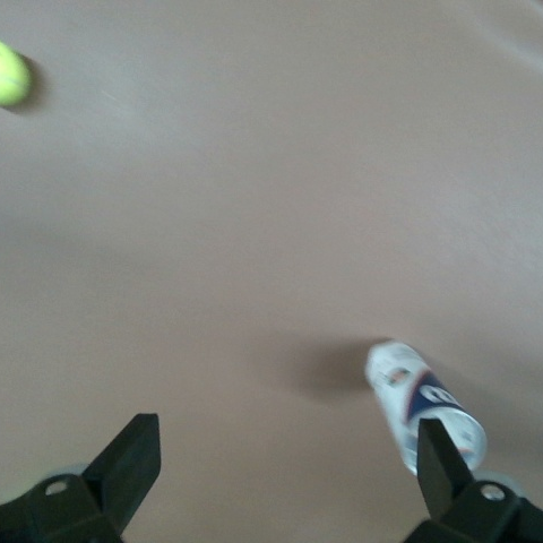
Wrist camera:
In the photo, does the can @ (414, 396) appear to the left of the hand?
no
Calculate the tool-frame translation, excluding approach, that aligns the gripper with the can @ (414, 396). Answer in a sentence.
The sideways and vertical offset from the gripper's axis to the can @ (414, 396) is 10.5 centimetres right and 7.8 centimetres down.
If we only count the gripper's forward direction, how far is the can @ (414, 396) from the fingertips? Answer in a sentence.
The along-axis distance from the fingertips to the can @ (414, 396) works out to 25.8 centimetres.
